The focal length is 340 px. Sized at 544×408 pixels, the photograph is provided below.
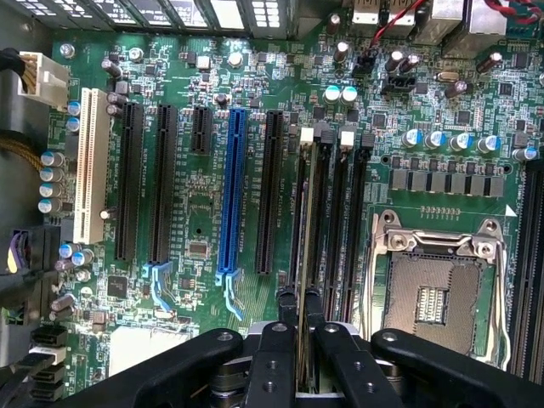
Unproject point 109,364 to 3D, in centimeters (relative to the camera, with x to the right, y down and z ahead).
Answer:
(-9.9, 9.5, 20.2)

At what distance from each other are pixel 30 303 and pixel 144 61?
149mm

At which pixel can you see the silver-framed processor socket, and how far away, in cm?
(434,288), 18.5 cm

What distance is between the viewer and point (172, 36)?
0.19 metres

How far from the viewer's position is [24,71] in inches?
6.31

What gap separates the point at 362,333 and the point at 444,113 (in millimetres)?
131

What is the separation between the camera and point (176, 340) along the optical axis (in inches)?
7.57

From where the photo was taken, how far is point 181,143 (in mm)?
193

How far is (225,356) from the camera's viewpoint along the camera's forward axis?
97mm

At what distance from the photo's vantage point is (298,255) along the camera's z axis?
19.0cm

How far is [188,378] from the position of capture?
8.9cm

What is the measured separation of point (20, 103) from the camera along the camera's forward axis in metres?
0.19

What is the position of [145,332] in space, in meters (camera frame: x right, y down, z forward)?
(-0.073, 0.073, 0.193)

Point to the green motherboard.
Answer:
(196, 212)

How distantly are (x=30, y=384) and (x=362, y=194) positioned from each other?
22.3cm

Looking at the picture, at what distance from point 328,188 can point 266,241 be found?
0.05 meters
